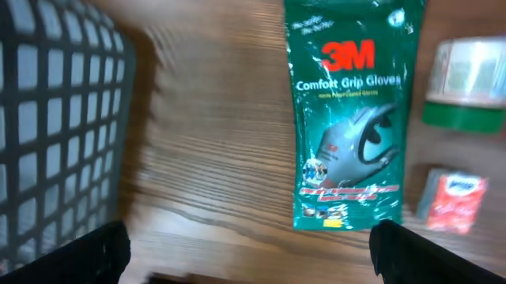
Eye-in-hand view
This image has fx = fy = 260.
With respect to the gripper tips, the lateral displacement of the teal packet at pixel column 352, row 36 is 105 millimetres to the right.
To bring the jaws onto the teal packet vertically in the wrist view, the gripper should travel 55 millimetres up.
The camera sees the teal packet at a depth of 271 millimetres.
